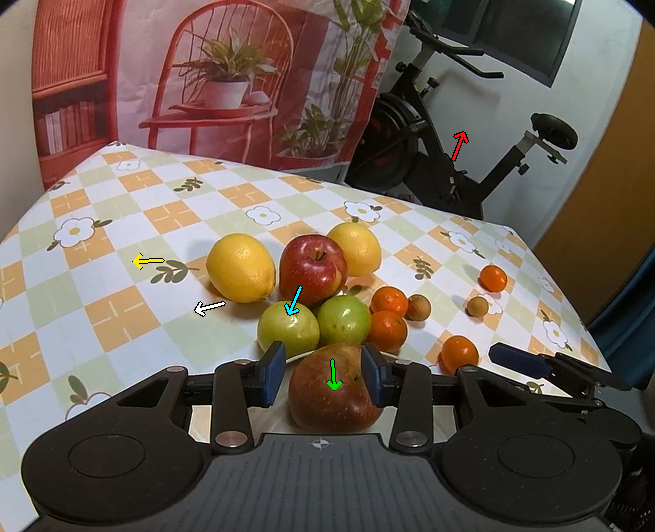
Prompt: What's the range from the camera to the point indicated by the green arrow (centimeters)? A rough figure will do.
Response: 16

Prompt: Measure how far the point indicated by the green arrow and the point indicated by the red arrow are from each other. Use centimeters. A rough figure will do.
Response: 153

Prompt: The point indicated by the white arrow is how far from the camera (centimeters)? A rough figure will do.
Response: 25

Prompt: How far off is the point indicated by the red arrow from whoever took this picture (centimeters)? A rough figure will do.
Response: 128

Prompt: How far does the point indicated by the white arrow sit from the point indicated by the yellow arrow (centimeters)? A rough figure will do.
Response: 9

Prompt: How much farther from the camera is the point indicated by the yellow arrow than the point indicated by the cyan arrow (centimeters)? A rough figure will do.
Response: 4

